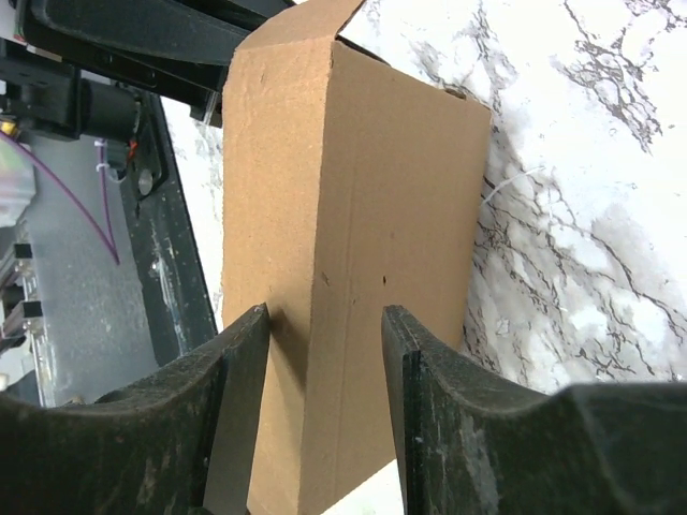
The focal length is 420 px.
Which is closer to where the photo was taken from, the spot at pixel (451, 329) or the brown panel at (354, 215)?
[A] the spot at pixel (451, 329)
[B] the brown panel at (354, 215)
B
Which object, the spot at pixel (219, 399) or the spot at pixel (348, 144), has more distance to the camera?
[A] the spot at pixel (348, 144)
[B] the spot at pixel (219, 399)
A
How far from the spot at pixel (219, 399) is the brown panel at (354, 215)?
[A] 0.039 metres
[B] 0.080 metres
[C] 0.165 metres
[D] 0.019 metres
B
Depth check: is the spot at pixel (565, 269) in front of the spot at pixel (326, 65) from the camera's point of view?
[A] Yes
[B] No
B
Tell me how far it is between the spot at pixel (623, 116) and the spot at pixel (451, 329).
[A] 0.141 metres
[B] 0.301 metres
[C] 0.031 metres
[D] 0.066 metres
A
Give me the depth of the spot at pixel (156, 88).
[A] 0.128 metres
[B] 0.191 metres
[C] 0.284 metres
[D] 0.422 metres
B
